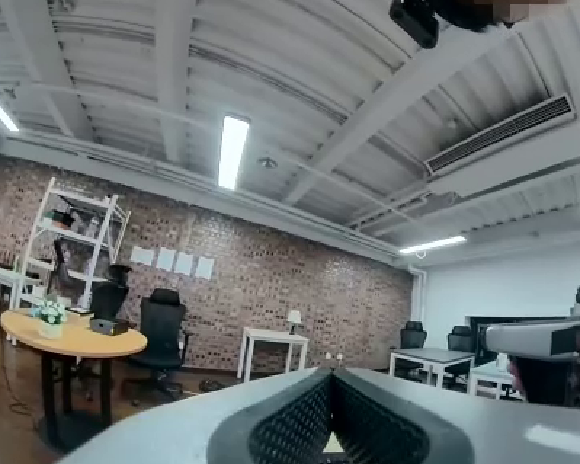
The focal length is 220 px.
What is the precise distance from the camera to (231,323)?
118.27 inches

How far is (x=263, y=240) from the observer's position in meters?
3.50

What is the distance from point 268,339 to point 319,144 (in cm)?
246.6

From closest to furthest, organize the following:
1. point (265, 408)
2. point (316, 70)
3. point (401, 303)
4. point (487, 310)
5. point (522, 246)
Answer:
point (265, 408) → point (316, 70) → point (522, 246) → point (487, 310) → point (401, 303)

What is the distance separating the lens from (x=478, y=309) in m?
2.92

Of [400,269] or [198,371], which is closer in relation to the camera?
[198,371]

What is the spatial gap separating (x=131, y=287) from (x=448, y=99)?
408.9 cm

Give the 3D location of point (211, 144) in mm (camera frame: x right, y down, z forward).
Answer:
(-1048, -1156, 2824)

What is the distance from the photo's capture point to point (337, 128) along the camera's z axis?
7.088 ft

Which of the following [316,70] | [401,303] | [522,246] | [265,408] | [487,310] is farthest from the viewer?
[401,303]

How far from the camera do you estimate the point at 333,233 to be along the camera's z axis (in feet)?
12.09

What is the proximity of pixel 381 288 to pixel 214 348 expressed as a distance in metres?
3.31

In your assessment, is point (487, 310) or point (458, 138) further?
point (487, 310)

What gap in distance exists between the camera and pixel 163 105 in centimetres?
186.3

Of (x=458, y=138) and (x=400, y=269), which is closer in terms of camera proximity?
(x=458, y=138)

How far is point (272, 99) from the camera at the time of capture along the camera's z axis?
200.8cm

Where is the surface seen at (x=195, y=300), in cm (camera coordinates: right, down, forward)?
(-134.9, 92.6, 291.5)

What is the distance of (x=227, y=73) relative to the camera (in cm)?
179.4

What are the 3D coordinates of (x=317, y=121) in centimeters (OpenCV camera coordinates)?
(25.6, -114.6, 215.2)

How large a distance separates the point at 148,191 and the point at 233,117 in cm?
217.1

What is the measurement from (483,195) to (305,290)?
2.92 metres

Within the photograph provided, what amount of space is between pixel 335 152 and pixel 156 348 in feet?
9.17

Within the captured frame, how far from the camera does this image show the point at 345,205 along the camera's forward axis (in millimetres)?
3564
